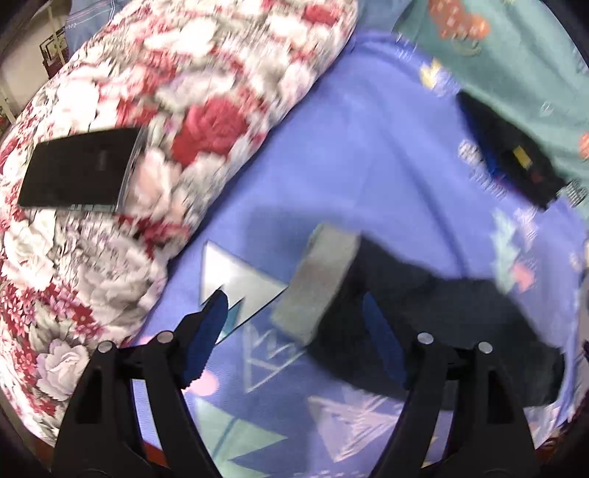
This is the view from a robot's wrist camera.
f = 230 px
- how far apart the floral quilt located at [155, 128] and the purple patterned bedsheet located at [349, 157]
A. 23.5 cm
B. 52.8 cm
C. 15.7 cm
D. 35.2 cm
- A
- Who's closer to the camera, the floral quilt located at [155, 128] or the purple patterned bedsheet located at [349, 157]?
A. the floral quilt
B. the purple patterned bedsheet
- A
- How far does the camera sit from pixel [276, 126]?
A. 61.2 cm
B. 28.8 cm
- B
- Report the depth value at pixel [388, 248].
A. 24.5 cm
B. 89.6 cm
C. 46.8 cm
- A
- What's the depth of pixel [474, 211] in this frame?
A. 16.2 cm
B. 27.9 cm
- B
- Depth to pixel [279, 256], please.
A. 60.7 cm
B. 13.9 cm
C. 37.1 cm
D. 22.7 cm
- D
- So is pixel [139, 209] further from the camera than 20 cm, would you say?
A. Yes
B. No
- B
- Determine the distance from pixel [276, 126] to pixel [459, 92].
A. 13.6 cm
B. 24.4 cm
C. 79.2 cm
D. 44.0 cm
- D
